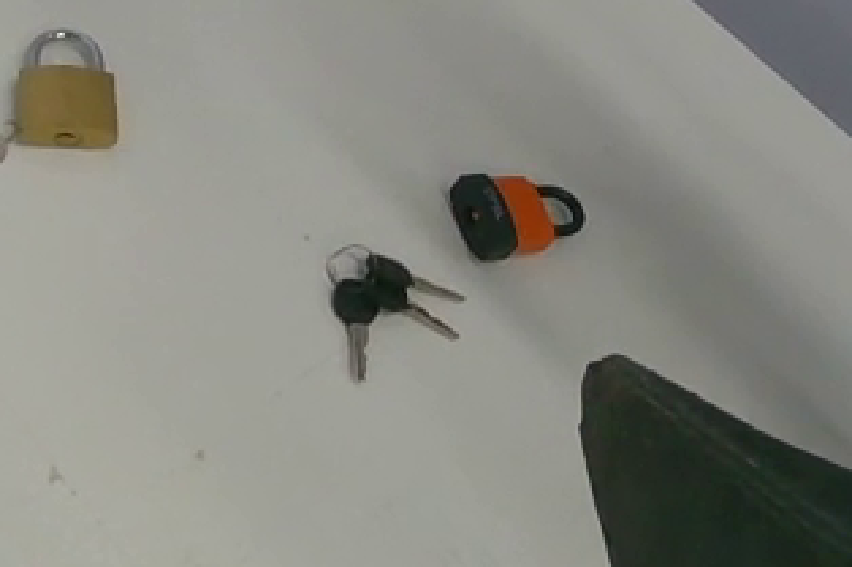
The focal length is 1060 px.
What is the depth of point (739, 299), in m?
0.576
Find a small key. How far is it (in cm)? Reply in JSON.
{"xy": [351, 297], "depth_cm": 50.8}
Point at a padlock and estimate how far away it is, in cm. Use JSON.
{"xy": [63, 107], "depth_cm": 51.5}
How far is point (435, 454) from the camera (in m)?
0.480
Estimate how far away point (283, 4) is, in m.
0.614
